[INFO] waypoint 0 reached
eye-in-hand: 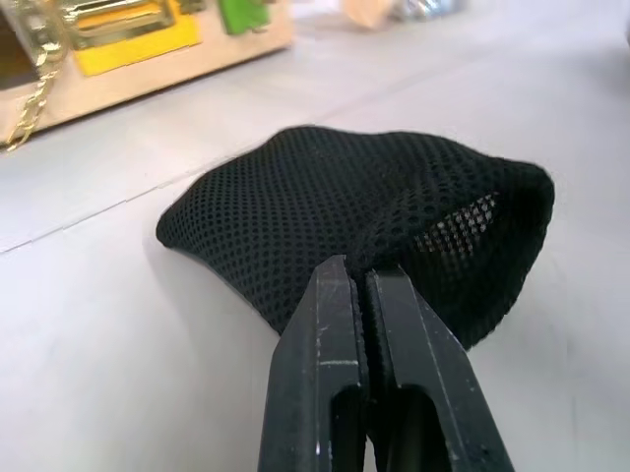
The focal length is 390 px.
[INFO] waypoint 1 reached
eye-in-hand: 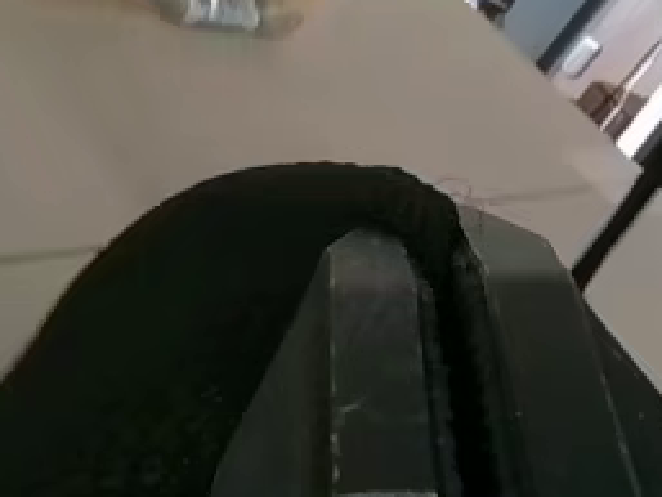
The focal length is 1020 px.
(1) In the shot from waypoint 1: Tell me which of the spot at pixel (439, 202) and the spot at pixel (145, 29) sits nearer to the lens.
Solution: Should be the spot at pixel (439, 202).
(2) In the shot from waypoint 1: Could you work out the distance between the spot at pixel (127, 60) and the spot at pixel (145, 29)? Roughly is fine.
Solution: About 3 cm, straight-line.
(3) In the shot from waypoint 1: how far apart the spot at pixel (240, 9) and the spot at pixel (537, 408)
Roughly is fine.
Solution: Just about 40 cm.
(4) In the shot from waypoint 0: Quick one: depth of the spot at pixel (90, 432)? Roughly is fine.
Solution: I'd say 11 cm.
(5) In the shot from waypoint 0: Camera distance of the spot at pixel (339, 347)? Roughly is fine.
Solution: The depth is 6 cm.
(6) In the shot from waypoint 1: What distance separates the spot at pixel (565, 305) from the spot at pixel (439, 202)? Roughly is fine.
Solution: Roughly 2 cm.
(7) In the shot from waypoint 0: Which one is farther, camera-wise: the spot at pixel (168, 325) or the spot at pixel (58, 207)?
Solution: The spot at pixel (58, 207).
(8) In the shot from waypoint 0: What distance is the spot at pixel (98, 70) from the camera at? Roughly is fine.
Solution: Close to 29 cm.
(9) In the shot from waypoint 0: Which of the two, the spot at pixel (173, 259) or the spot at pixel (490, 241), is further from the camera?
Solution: Probably the spot at pixel (173, 259).
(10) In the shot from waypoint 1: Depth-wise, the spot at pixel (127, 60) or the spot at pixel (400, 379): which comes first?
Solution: The nearer one is the spot at pixel (400, 379).
